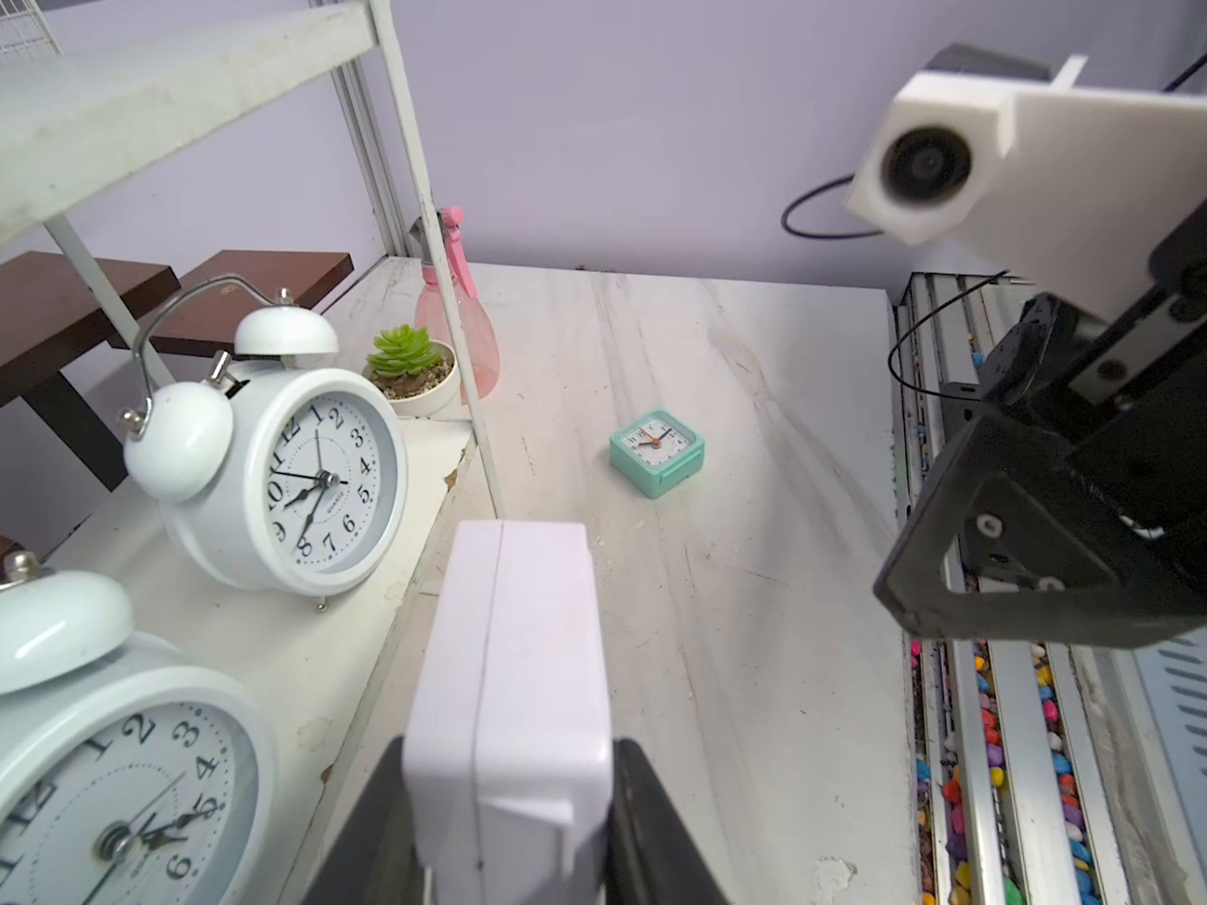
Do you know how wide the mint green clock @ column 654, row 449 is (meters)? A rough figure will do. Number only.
0.07
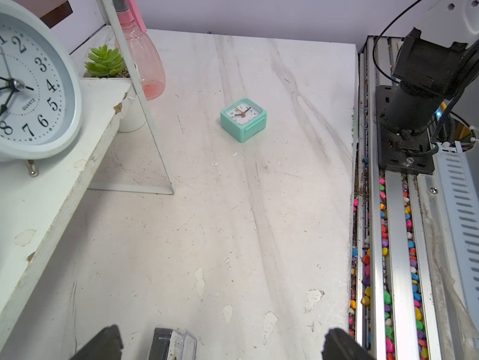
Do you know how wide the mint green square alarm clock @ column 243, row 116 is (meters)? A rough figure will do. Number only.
0.07
